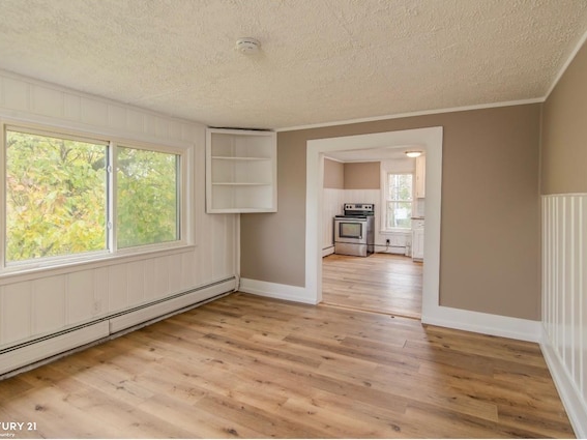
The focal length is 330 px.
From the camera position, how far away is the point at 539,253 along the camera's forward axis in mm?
2998

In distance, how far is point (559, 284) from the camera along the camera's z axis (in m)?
2.30

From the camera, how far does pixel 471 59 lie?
7.14ft

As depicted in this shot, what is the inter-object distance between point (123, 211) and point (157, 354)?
1.46 meters

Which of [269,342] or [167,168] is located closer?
[269,342]

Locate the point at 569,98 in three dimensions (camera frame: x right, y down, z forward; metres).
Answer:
(1.83, -0.80, 2.12)

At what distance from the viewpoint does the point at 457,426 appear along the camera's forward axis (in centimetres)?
194

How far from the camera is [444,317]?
3454 millimetres

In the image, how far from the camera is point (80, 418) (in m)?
2.07

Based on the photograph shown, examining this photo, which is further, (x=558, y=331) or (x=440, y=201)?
(x=440, y=201)

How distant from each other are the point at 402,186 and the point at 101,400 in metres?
7.30

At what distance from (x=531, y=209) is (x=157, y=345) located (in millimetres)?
3723

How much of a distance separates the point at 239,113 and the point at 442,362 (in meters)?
3.14

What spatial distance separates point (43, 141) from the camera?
2795 mm

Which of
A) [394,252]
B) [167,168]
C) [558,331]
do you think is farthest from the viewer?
[394,252]

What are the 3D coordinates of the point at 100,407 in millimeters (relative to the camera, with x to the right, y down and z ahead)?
(-1250, 1219, 2180)

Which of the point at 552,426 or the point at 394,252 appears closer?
the point at 552,426

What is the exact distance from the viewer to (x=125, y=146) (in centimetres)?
340

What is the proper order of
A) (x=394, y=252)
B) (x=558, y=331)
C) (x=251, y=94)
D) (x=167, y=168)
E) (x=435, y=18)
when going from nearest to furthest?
(x=435, y=18) → (x=558, y=331) → (x=251, y=94) → (x=167, y=168) → (x=394, y=252)

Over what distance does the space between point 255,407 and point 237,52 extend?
2.31 m

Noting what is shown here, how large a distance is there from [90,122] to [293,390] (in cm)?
287

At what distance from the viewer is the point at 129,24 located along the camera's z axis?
1.83 meters

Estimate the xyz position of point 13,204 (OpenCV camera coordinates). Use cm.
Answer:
(-217, -12, 262)
